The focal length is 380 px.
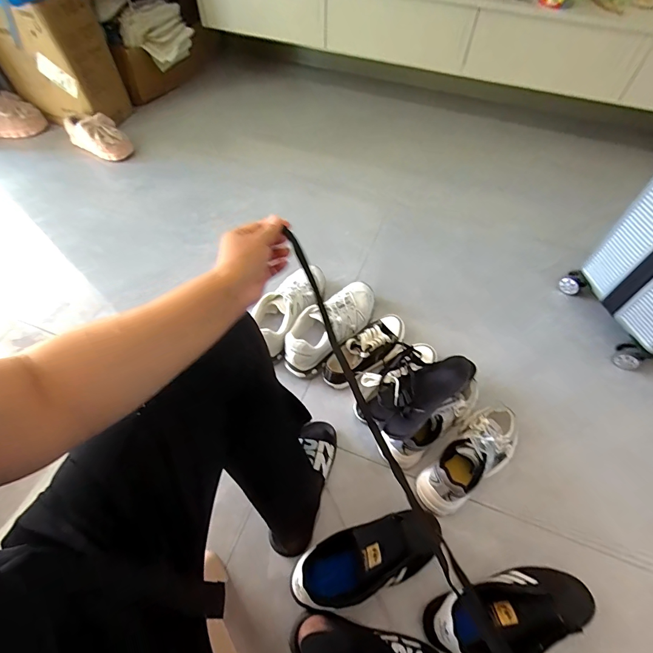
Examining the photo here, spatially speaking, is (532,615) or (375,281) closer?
(532,615)

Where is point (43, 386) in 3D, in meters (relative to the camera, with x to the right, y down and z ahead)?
(-0.239, 0.051, 0.321)

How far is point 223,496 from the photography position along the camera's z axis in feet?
2.382

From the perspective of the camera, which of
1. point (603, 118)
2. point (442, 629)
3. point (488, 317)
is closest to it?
point (442, 629)

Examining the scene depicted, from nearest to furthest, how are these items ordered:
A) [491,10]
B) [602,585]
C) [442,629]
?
[442,629] < [602,585] < [491,10]

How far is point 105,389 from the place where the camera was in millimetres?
352

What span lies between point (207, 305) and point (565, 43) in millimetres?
1674

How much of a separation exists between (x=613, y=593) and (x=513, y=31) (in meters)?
1.621

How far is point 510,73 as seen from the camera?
1463 mm

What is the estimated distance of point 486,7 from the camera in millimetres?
1227

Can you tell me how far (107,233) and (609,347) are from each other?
67.64 inches

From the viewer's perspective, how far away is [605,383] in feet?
3.171

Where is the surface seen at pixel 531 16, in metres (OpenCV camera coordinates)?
(0.682, -1.028, 1.258)

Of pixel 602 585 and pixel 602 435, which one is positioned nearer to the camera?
pixel 602 585

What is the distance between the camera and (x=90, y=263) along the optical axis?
1508mm

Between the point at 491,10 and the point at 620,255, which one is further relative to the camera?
the point at 491,10

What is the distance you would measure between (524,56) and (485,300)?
3.229 ft

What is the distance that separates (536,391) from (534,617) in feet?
1.706

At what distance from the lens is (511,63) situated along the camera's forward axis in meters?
1.419

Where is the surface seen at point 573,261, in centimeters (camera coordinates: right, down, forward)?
(77.8, -20.6, 119.6)

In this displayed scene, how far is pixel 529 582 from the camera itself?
654 millimetres

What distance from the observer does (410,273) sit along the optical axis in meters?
1.155

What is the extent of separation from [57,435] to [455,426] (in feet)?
2.462
